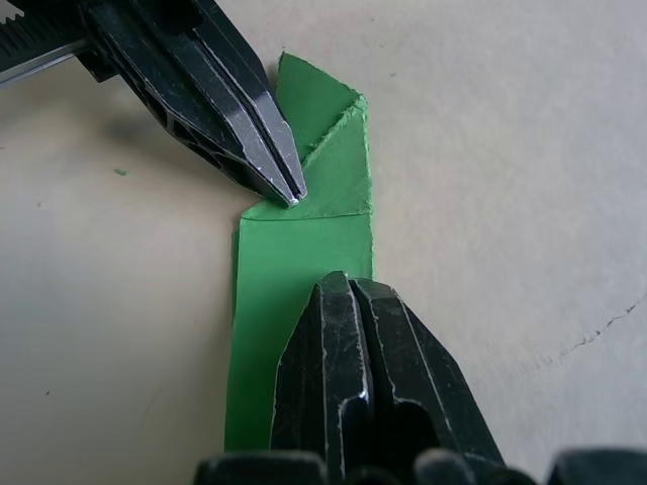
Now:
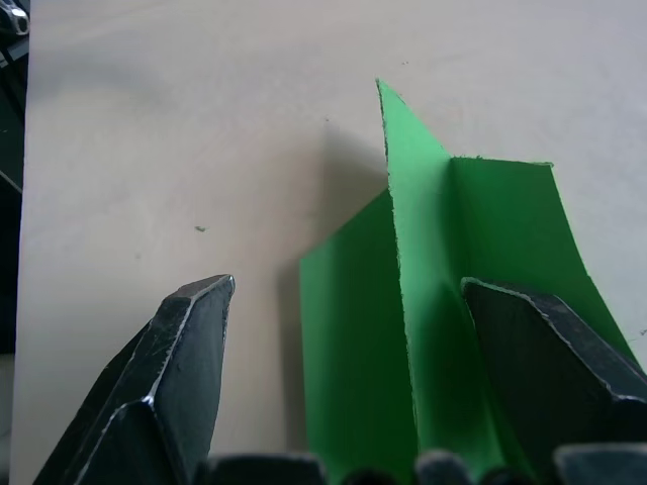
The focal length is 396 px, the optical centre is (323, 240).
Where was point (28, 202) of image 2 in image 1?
out of view
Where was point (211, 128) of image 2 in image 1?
hidden
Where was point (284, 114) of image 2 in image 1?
hidden
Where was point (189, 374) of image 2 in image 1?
on the gripper
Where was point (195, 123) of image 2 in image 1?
hidden
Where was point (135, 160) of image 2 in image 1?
hidden
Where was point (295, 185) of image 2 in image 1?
hidden
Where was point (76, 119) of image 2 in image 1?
out of view
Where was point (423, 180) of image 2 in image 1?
moved
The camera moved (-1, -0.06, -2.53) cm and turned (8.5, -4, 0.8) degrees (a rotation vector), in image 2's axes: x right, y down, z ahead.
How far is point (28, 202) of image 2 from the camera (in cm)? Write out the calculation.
Match in image 1: out of view, so can't triangulate
Estimated depth ≈ 17.2 cm
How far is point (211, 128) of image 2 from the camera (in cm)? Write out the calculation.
Match in image 1: hidden, so can't triangulate
Estimated depth ≈ 18.7 cm
